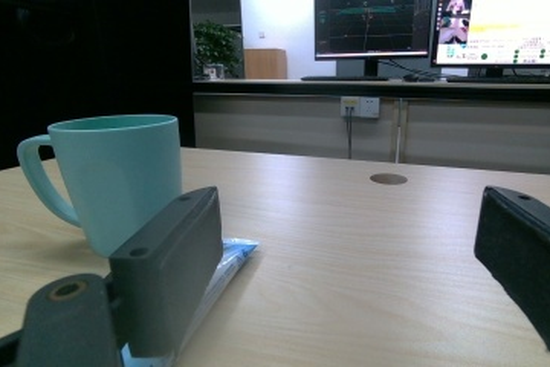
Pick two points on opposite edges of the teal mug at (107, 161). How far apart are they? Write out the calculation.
Real span ≈ 11.6 cm
Opposite edges: (51, 210), (163, 114)
Span in pixels = sqrt((163 - 51)^2 + (210 - 114)^2) = 148 px
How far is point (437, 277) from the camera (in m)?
0.233
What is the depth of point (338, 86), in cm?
111.7
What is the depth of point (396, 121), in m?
1.453
